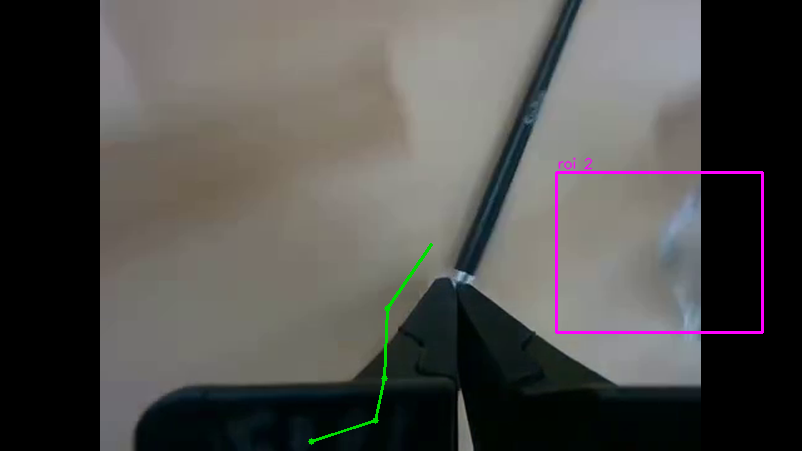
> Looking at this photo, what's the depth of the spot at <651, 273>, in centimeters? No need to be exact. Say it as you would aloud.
thirteen centimetres
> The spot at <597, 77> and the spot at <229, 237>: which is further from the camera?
the spot at <597, 77>
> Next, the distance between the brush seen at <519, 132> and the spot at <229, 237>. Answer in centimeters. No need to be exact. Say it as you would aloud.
eight centimetres
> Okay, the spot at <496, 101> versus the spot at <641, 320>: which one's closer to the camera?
the spot at <496, 101>
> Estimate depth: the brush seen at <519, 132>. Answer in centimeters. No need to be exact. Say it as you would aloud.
eleven centimetres
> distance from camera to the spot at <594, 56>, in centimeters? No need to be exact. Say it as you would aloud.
twelve centimetres
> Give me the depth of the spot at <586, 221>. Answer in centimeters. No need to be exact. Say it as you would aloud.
twelve centimetres
